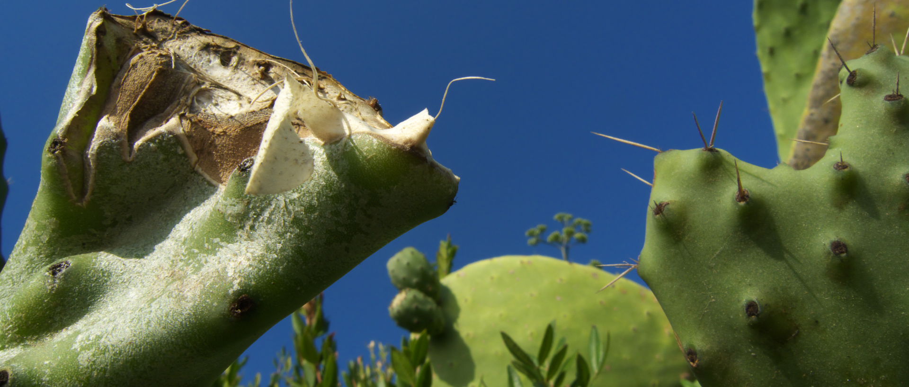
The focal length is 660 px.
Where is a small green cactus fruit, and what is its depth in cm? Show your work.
Pixel: (416, 311)
Edges: (392, 300), (443, 326)
Size in pixels = sqrt((443 - 392)^2 + (326 - 300)^2) = 57 px
True size ≈ 5.0 cm
Depth = focal length * true size / size in pixels = 660 * 5.0 / 57 = 57.9 cm
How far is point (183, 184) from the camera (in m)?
0.261
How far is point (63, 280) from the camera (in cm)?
25.2
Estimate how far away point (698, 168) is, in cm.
29.4
